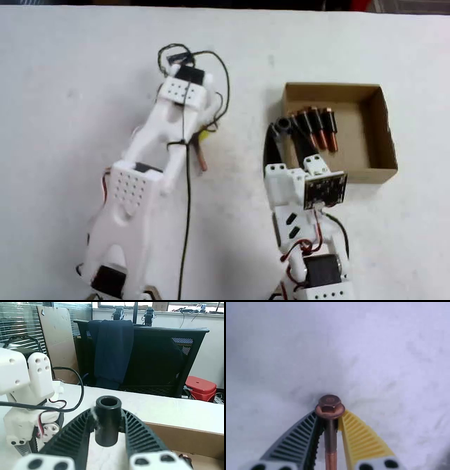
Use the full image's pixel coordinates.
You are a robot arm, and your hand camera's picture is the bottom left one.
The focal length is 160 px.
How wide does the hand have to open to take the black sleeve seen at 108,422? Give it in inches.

0.8

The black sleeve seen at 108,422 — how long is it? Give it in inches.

1.6

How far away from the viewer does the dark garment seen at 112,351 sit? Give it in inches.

24.1

